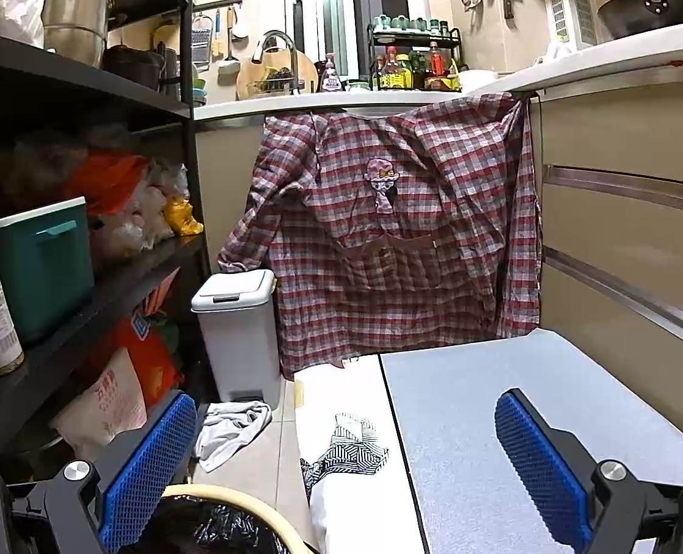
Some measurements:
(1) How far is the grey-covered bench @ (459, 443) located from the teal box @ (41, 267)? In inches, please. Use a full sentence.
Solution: As the crow flies, the grey-covered bench @ (459, 443) to the teal box @ (41, 267) is 22.3 inches.
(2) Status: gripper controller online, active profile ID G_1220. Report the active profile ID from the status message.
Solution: The active profile ID is G_1220.
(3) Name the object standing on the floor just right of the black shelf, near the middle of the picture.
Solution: A lidded trash bin
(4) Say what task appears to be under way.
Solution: Handling cloth items
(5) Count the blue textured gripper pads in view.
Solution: Two
